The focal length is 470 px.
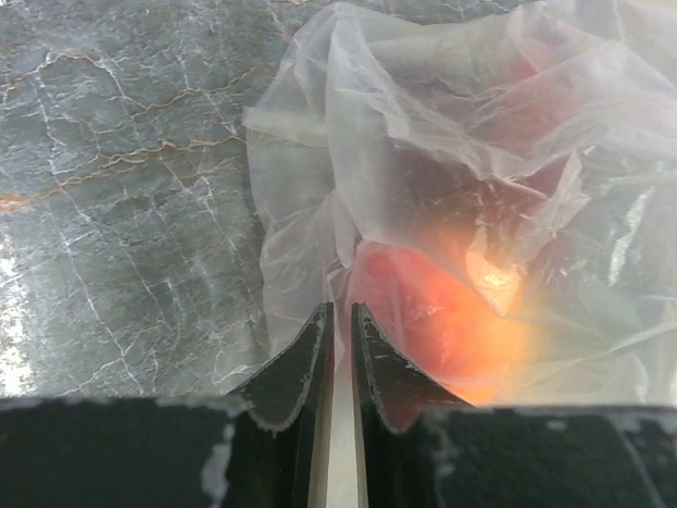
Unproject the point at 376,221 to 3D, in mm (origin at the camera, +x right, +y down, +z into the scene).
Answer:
(13, -11, 164)

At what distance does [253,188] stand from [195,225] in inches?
1.08

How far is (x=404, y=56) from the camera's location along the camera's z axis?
0.634 feet

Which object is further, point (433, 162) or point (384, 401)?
point (433, 162)

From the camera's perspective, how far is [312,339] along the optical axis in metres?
0.112

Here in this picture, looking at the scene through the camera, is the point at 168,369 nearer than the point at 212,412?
No

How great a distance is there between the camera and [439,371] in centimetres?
15.7

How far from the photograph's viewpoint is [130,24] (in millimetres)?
168

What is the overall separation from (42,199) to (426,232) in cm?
13.0

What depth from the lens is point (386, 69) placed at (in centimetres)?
19.0

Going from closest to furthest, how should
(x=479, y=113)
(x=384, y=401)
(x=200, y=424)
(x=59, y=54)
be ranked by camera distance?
(x=200, y=424) < (x=384, y=401) < (x=59, y=54) < (x=479, y=113)

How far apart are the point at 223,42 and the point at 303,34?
0.034 meters

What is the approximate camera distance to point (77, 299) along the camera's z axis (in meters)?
0.164

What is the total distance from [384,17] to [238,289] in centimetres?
13.4

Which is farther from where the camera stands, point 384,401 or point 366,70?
point 366,70

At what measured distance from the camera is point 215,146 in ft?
0.599

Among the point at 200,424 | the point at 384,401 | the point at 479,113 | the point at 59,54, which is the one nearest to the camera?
the point at 200,424

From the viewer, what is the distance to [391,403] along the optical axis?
0.248ft

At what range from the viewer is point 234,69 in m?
0.184

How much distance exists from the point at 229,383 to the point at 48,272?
0.252ft

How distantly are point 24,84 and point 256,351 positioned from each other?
0.407 ft

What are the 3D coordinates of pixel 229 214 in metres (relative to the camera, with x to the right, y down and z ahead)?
(-0.043, -0.015, 0.186)

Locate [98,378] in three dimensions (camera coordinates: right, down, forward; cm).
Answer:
(-8.6, 4.4, 16.8)
